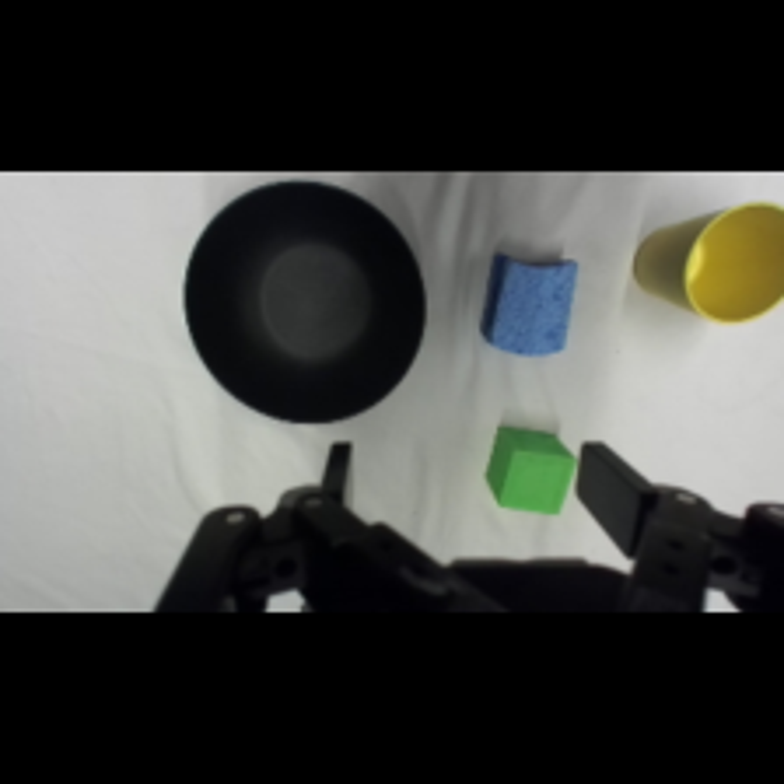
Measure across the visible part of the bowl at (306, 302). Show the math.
Actual size ~ 17.9 cm
Opposite edges: (187, 302), (425, 302)
Apparent size = 425 - 187 = 238 px
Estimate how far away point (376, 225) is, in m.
0.302
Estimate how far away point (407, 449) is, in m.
0.410
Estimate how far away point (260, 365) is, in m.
0.363
